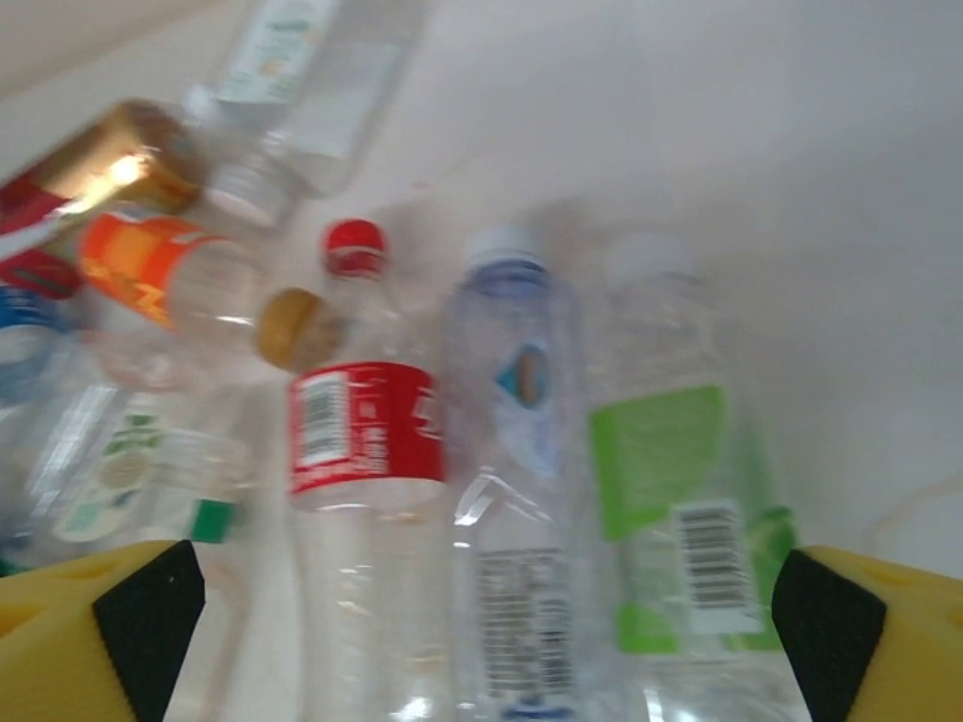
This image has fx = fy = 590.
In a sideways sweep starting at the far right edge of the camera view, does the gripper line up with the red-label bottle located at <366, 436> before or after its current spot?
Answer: after
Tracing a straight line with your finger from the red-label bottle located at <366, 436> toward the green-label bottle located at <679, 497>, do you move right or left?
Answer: right
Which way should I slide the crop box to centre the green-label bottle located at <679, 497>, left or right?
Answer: right
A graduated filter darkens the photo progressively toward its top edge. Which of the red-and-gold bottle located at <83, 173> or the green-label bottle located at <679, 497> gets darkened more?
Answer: the red-and-gold bottle
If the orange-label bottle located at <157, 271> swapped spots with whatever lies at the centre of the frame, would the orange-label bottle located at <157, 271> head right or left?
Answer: right
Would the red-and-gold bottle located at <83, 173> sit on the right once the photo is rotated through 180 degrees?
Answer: yes
